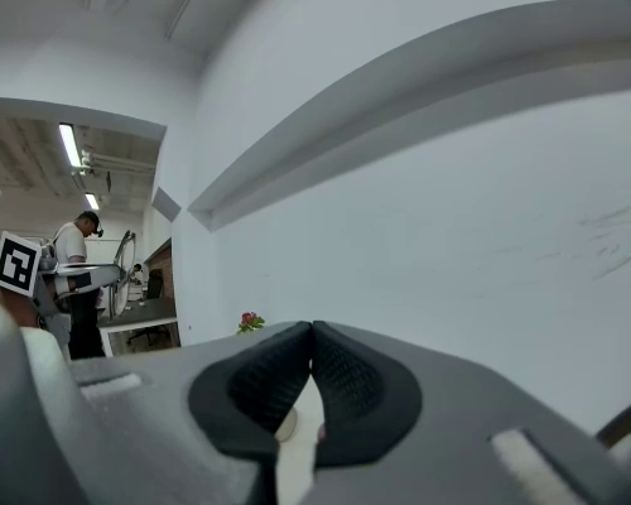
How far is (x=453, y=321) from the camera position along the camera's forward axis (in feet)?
1.262

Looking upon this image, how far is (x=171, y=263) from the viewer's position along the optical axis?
2290mm

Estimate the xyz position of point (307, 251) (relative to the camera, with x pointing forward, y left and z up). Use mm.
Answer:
(654, 28, 2)

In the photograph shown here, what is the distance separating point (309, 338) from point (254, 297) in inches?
32.86

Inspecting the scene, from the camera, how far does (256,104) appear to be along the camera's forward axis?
0.558m

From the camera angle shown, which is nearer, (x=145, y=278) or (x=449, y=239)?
(x=449, y=239)

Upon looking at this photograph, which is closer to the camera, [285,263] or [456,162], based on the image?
[456,162]

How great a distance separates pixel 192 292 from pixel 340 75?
130.3 centimetres

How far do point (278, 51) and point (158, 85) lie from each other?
4.400 ft

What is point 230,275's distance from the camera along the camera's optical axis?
3.371ft

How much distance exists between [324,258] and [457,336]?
0.422 meters

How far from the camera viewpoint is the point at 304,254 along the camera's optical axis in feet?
2.171

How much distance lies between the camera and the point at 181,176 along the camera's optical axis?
1056 millimetres

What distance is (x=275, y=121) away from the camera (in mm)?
489

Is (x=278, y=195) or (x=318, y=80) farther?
(x=278, y=195)

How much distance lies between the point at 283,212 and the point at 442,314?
2.024 ft

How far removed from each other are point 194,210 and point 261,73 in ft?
3.069

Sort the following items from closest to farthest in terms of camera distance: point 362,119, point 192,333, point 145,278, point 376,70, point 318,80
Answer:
1. point 376,70
2. point 318,80
3. point 362,119
4. point 192,333
5. point 145,278

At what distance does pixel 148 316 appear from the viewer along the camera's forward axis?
4.399ft

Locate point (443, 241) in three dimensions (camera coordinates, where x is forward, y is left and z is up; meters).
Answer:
(0.394, -0.296, 0.018)

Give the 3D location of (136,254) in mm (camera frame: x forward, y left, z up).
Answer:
(5073, 6062, -253)

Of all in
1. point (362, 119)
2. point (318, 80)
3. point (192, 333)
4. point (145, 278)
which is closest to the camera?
point (318, 80)

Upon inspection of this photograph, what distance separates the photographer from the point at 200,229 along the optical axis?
1145mm
